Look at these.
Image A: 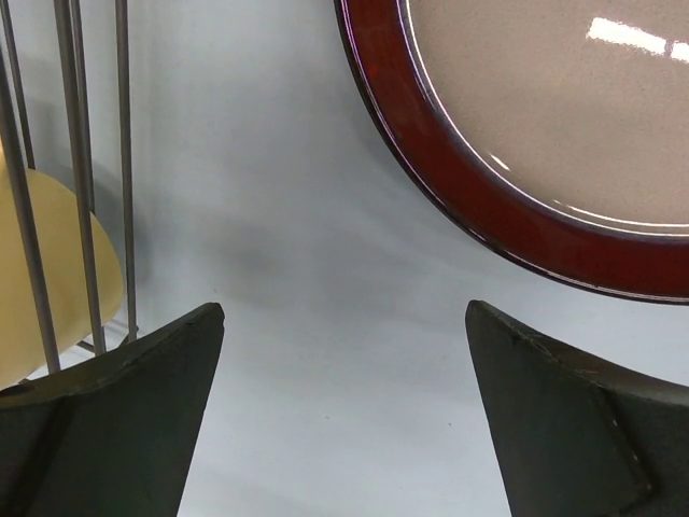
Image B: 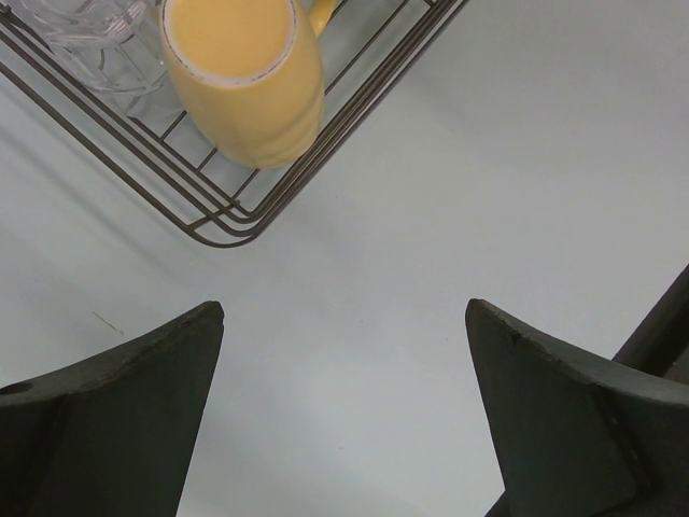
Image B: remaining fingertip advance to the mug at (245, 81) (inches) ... 4
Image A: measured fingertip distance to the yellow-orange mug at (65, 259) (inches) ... 5
